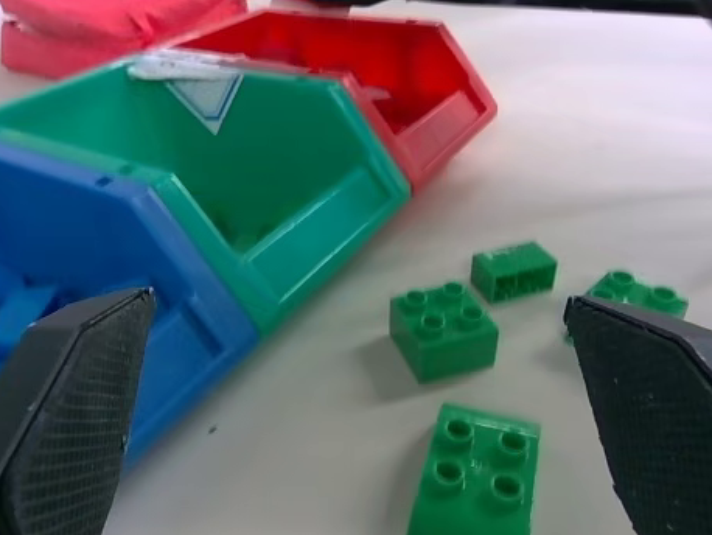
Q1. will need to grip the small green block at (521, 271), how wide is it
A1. around 2.1 centimeters

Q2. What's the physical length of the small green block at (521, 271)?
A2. around 3.6 centimeters

